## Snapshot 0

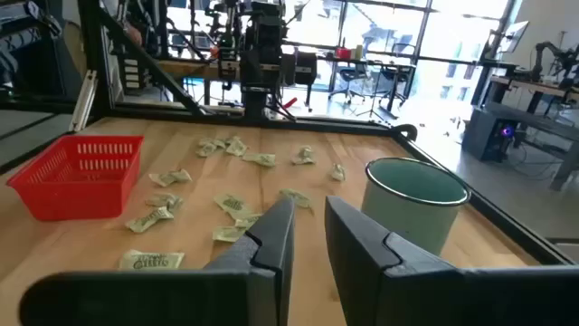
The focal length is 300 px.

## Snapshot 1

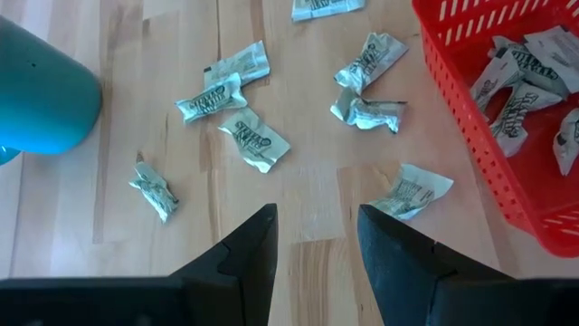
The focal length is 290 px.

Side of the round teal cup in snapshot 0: right.
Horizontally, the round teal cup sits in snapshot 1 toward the left.
